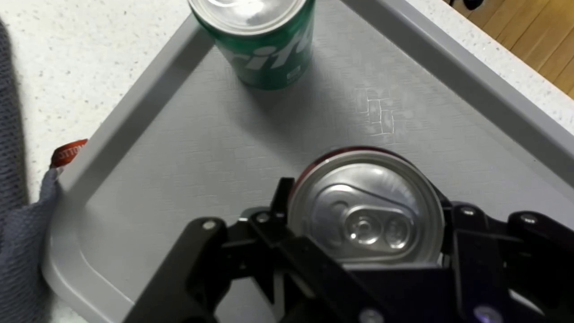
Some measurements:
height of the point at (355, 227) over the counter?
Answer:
It's 11.3 cm up.
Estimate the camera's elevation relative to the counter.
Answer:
The camera is at 23.9 cm.
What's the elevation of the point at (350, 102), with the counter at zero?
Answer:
Its height is 0.0 cm.
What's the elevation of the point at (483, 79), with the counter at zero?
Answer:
It's 1.6 cm up.
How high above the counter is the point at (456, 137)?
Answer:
It's 0.0 cm up.
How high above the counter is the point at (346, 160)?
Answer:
It's 10.7 cm up.
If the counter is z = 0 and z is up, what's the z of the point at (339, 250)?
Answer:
It's 11.2 cm up.
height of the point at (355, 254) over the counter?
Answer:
It's 11.3 cm up.
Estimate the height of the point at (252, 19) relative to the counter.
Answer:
Its height is 10.6 cm.
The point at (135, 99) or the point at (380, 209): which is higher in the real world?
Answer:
It's the point at (380, 209).
